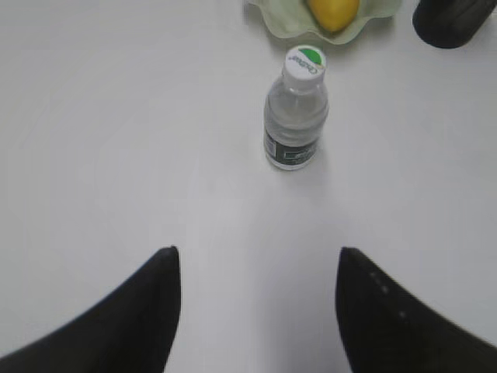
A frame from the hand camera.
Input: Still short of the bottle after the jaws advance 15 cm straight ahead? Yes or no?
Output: Yes
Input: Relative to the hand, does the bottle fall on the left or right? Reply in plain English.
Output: It's right for the bottle.
